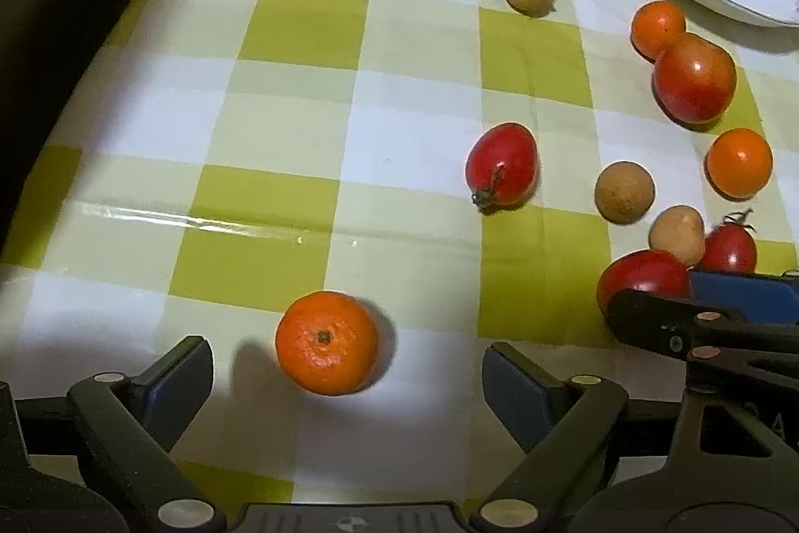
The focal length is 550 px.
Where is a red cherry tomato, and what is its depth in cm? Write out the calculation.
Location: (505, 161)
Endpoints: (496, 126), (507, 206)
Size in pixels = sqrt((507 - 496)^2 + (206 - 126)^2) = 81 px
True size: about 3.0 cm
Distance from the camera = focal length * true size / size in pixels = 550 * 3.0 / 81 = 20.4 cm
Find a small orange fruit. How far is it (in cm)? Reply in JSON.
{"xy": [659, 21], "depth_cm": 23.0}
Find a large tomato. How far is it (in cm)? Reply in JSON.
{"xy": [692, 71], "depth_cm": 20.8}
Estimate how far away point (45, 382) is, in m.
0.174
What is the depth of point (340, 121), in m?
0.225
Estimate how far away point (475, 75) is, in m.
0.240
